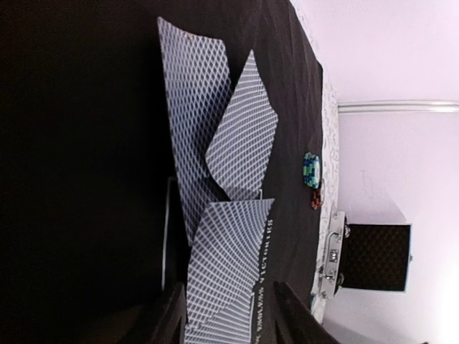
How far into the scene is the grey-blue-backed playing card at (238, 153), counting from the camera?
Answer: approx. 12.9 cm
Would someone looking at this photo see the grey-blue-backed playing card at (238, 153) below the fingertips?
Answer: no
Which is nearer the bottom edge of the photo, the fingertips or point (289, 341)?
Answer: point (289, 341)
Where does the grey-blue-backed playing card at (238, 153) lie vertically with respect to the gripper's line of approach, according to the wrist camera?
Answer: 3.9 cm up
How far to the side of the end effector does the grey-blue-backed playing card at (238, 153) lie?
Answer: 0.5 cm to the right
